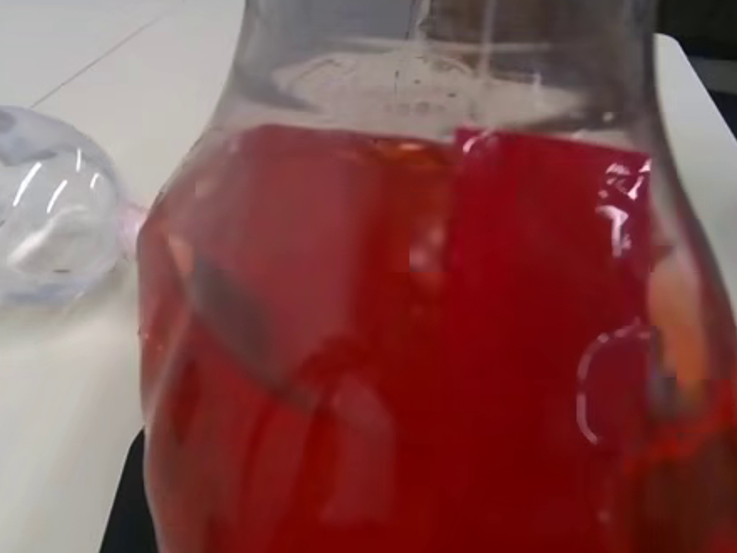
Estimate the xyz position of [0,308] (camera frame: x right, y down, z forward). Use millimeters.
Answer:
(-124, 11, 209)

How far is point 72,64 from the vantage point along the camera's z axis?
0.377m

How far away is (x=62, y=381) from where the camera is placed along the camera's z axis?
19.0 cm

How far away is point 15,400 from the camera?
183 millimetres

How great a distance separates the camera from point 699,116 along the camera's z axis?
329mm

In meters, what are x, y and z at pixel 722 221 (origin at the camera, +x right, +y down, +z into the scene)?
(0.146, -0.023, 0.286)

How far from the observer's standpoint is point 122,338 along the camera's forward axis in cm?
20.5

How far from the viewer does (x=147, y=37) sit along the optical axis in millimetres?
420

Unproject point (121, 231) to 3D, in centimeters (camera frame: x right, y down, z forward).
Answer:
(-7.7, -1.4, 19.8)

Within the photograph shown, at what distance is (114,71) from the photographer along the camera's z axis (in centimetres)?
37.4

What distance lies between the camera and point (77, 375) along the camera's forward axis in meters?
0.192

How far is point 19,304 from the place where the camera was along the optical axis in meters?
0.204
